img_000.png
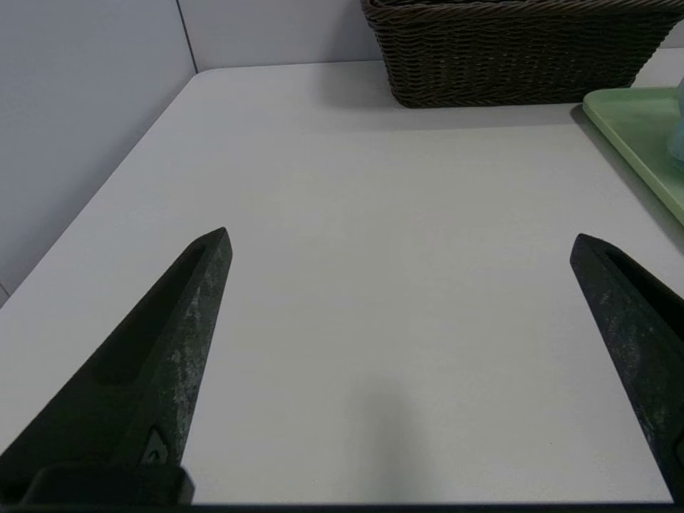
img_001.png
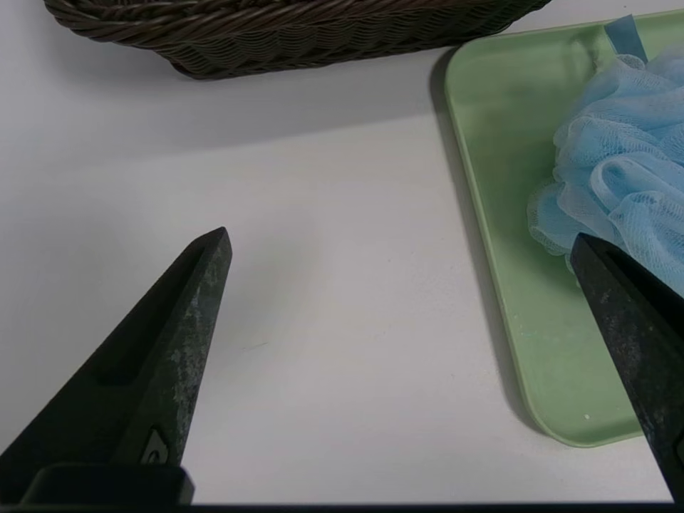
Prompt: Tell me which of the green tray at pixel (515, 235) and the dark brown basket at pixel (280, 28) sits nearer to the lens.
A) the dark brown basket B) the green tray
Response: A

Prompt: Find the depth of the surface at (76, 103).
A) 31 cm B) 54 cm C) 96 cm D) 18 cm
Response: A

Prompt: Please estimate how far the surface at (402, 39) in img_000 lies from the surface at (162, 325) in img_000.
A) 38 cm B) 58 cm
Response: A

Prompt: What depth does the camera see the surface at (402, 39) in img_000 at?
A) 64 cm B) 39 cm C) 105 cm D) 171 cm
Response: B

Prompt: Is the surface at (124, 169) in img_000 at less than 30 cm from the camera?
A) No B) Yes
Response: A

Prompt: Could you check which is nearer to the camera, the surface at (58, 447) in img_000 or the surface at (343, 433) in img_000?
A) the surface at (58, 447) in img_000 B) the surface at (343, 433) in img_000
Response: A

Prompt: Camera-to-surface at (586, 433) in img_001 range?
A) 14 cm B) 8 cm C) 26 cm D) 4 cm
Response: C

